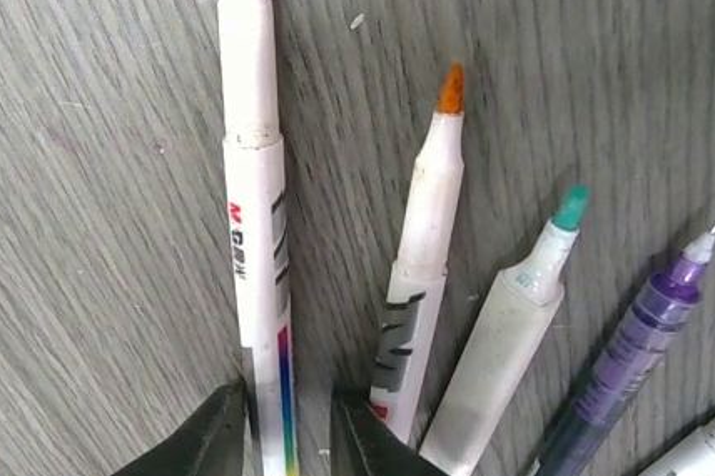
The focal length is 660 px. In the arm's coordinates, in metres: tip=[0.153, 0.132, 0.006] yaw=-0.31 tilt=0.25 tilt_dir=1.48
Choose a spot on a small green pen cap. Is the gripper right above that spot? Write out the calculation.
Small green pen cap: at (573, 206)
Going straight down, the gripper lands at: (285, 400)
Offset right in the picture ≈ 0.049 m
Offset up in the picture ≈ 0.054 m
Picture right, in the arm's axes = (cos(yaw), sin(yaw)) = (cos(-0.31), sin(-0.31)) = (0.952, -0.305)
Picture up, in the arm's axes = (-sin(yaw), cos(yaw)) = (0.305, 0.952)
Move = offset right × picture right + offset up × picture up = 0.049 × (0.952, -0.305) + 0.054 × (0.305, 0.952) = (0.063, 0.036) m
New position = tip + move = (0.153, 0.132) + (0.063, 0.036) = (0.216, 0.168) m
Length of the move = √(0.063² + 0.036²) = 0.073 m
Lined up (within 0.02 m)? 0.073 ≥ 0.02, so no
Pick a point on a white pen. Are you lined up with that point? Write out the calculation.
White pen: at (254, 156)
Going straight down, the gripper lands at: (285, 400)
Offset right in the picture ≈ -0.004 m
Offset up in the picture ≈ 0.062 m
Picture right, in the arm's axes = (cos(yaw), sin(yaw)) = (cos(-0.31), sin(-0.31)) = (0.952, -0.305)
Picture up, in the arm's axes = (-sin(yaw), cos(yaw)) = (0.305, 0.952)
Move = offset right × picture right + offset up × picture up = -0.004 × (0.952, -0.305) + 0.062 × (0.305, 0.952) = (0.015, 0.060) m
New position = tip + move = (0.153, 0.132) + (0.015, 0.060) = (0.168, 0.192) m
Length of the move = √(0.015² + 0.060²) = 0.062 m
Lined up (within 0.02 m)? 0.062 ≥ 0.02, so no
